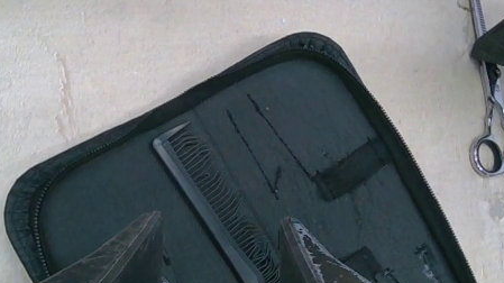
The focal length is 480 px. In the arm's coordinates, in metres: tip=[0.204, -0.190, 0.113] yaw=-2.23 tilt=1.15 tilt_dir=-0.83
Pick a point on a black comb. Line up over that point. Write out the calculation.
Black comb: pixel (186, 154)
Spot straight below the gripper: (155, 249)
Error right in the picture ~ 0.012 m
Error up in the picture ~ 0.047 m
Picture right, in the arm's axes = (cos(yaw), sin(yaw)) = (cos(-2.23), sin(-2.23)) = (-0.612, -0.790)
Picture up, in the arm's axes = (-sin(yaw), cos(yaw)) = (0.790, -0.612)
Move = error right * picture right + error up * picture up = 0.012 * (-0.612, -0.790) + 0.047 * (0.790, -0.612) = (0.030, -0.038) m
Goal = tip + move = (0.204, -0.190) + (0.030, -0.038) = (0.234, -0.228) m
Distance to move = sqrt(0.030**2 + (-0.038)**2) = 0.048 m
Lined up before moving (within 0.02 m)? 0.048 >= 0.02, so no
